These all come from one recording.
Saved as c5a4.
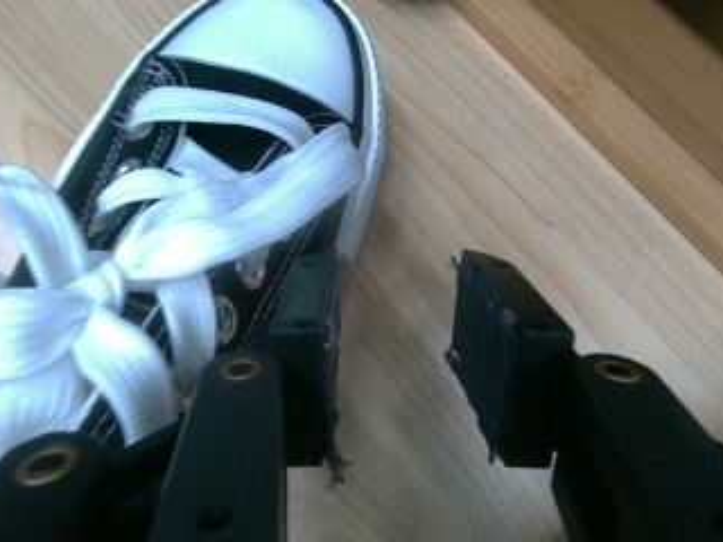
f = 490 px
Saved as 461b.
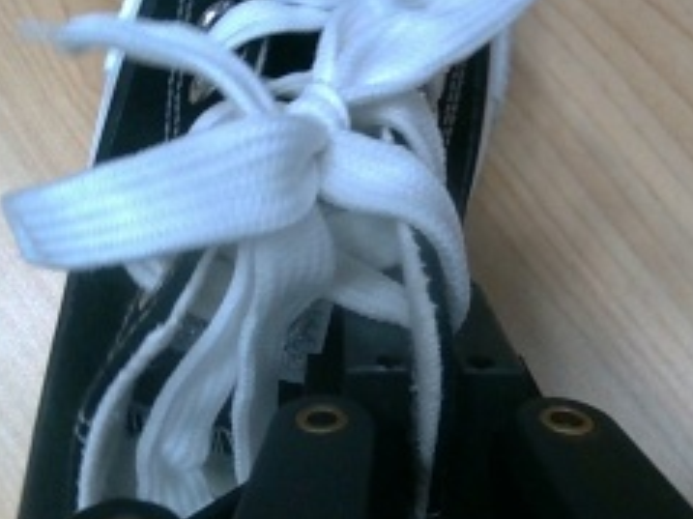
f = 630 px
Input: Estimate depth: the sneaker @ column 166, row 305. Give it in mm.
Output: 90 mm
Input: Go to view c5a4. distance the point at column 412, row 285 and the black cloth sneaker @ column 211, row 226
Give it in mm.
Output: 94 mm
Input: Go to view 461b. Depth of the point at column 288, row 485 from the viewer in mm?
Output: 62 mm
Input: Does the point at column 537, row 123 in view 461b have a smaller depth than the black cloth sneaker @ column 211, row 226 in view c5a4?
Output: no
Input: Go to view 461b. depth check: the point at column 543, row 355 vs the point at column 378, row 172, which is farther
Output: the point at column 543, row 355
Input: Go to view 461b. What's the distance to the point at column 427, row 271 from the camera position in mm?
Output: 89 mm
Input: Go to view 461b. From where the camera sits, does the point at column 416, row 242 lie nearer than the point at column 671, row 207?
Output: yes
